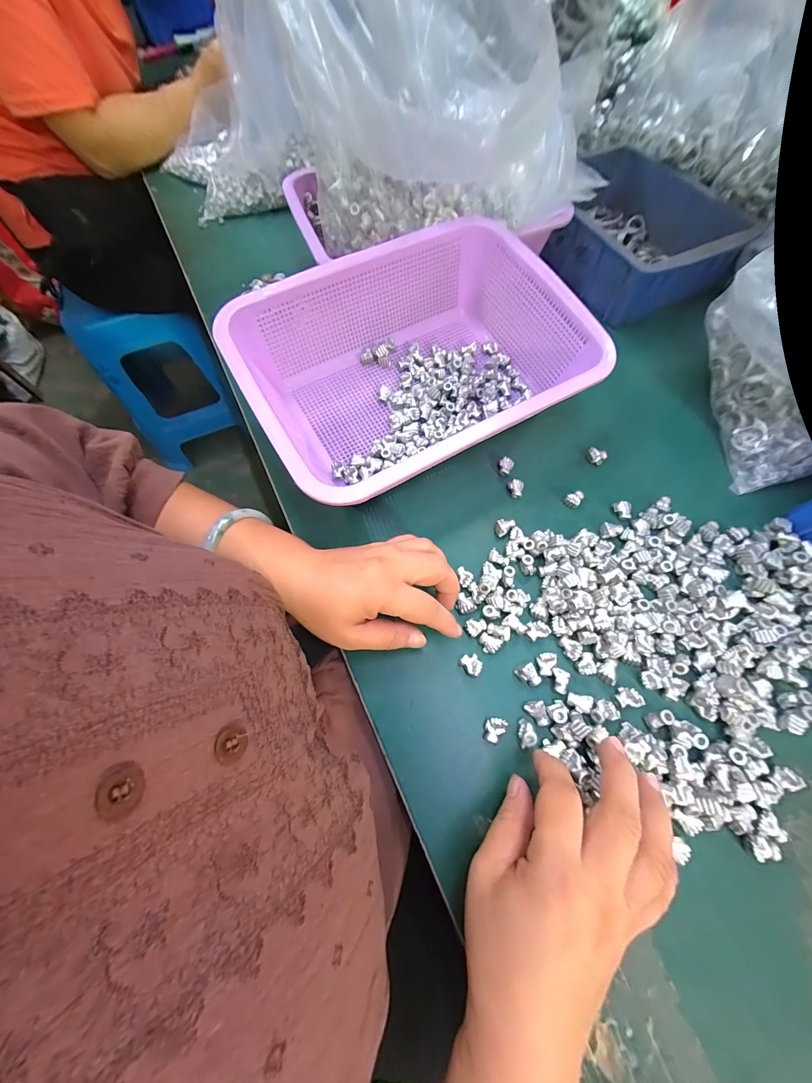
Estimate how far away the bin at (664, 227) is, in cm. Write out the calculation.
Edge pixels: (586, 159), (743, 252)
Physical size ≈ 23.8 cm
Size in the image = √((743 - 586)² + (252 - 159)²) = 182 px
Focal length ≈ 350 px
Distance = focal length · physical size / size in the image = 350 · 23.8 / 182 = 45.8 cm
